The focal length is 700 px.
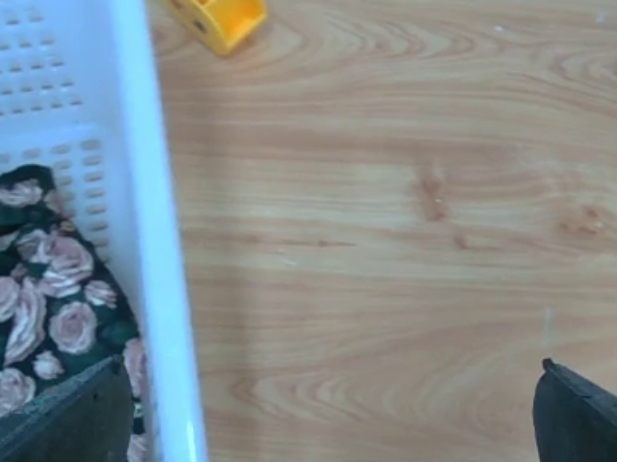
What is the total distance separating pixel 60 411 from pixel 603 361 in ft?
1.062

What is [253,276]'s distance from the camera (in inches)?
14.97

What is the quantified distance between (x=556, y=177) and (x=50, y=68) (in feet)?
0.912

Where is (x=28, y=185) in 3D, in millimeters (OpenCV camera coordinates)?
(-138, -22, 353)

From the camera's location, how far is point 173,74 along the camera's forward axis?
1.380 feet

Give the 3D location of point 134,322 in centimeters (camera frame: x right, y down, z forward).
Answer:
(-7.8, 4.1, 31.2)

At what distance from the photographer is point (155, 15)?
43.3cm

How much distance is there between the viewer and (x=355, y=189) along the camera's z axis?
39.6cm

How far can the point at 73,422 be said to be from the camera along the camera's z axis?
11.4 cm

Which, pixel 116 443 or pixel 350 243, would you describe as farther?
pixel 350 243

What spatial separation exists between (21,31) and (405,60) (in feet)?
0.686

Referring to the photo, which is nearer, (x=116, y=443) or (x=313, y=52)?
(x=116, y=443)

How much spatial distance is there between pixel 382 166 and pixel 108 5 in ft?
0.552

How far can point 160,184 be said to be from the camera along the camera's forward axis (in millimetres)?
276

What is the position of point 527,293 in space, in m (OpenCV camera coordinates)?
(0.120, 0.035, 0.375)

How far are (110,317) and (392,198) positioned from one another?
16.9 cm

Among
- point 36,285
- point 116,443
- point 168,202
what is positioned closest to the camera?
point 116,443

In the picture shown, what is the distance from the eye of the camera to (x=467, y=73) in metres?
0.420

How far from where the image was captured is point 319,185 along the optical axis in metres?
0.397

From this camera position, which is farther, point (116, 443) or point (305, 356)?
point (305, 356)

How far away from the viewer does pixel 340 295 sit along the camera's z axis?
37.6cm

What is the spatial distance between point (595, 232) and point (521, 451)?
131 mm

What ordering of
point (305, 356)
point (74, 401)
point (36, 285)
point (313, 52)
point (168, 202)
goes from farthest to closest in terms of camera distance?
point (313, 52), point (305, 356), point (36, 285), point (168, 202), point (74, 401)
